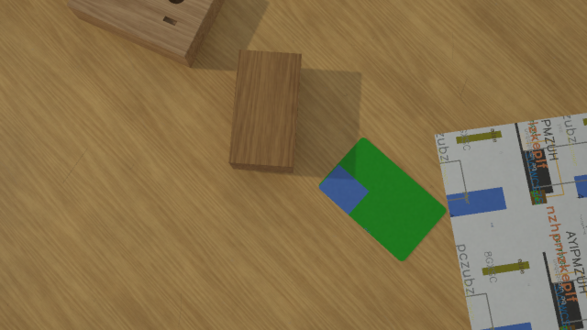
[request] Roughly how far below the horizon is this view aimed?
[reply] 81 degrees
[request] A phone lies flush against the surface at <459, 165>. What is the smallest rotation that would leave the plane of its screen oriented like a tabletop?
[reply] 0 degrees
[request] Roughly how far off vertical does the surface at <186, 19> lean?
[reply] 90 degrees
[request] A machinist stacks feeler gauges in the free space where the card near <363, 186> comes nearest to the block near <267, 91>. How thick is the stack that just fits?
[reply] 0.022 meters
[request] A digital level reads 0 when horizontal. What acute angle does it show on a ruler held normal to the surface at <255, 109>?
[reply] 90 degrees
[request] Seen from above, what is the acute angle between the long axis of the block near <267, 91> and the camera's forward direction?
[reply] 2 degrees
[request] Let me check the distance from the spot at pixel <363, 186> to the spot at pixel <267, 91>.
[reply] 0.103 meters
